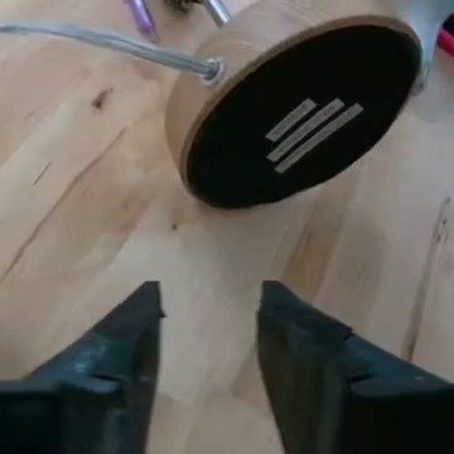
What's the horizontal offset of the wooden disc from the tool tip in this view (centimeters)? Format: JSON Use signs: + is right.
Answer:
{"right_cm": 4.4}
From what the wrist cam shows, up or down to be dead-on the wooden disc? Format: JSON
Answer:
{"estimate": "up"}
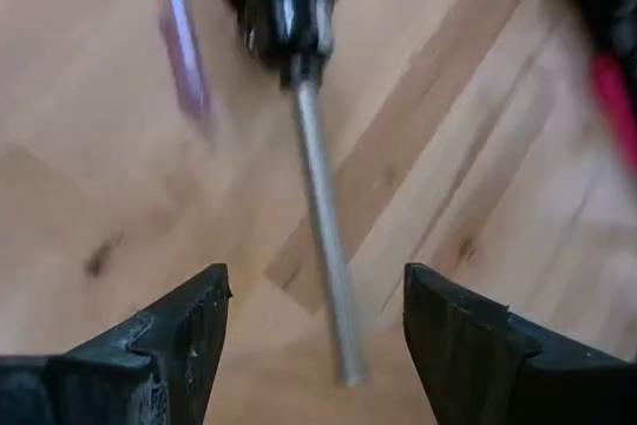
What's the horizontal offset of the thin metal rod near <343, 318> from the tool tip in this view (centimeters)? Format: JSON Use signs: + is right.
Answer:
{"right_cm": 2.8}
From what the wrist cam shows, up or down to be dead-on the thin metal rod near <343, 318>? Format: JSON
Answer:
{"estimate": "down"}
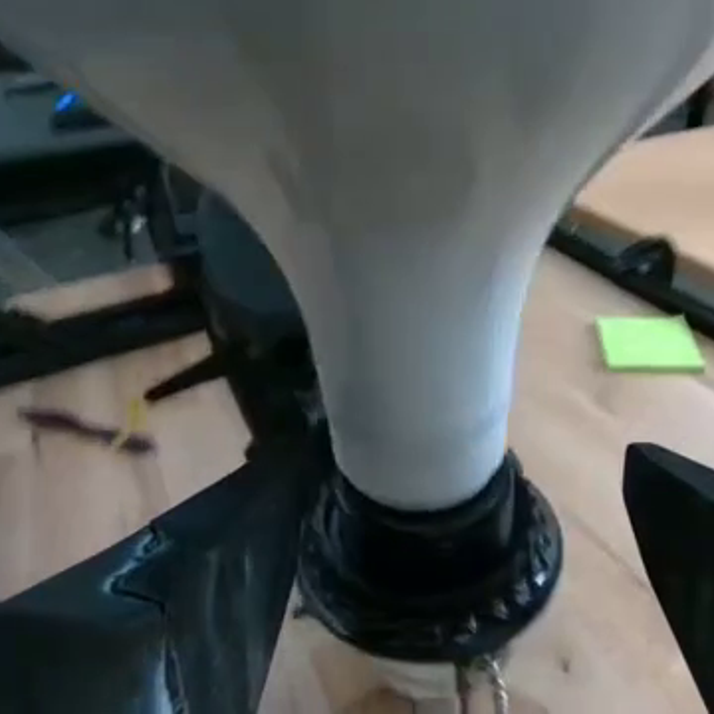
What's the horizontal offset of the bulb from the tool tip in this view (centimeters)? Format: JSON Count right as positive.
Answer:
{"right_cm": -2.7}
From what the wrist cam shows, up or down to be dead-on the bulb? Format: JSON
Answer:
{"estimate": "up"}
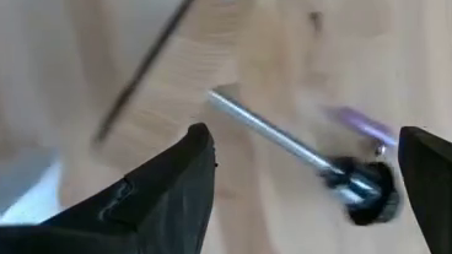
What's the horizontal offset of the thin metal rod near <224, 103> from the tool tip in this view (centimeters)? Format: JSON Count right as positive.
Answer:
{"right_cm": -5.4}
